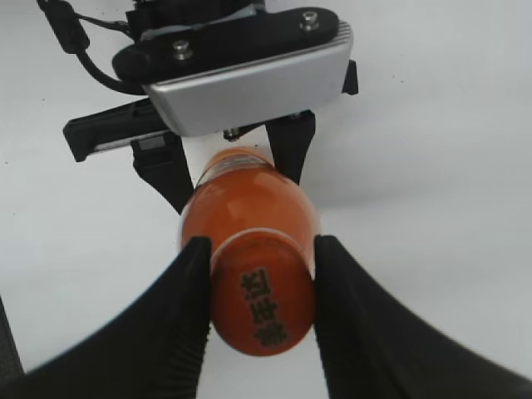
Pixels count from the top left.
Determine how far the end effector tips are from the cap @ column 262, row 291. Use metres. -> 0.014
